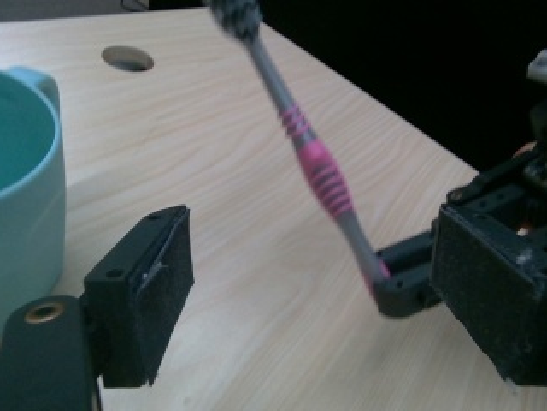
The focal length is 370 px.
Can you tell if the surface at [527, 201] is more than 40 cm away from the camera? no
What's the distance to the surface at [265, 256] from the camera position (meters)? It's about 0.263 m away.
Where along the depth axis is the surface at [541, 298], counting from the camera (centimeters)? That's 6.4 cm.
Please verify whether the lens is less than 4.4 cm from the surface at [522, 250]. no
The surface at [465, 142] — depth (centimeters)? 89.5 cm, roughly.
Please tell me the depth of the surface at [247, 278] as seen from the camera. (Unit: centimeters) It's roughly 24.6 cm from the lens.
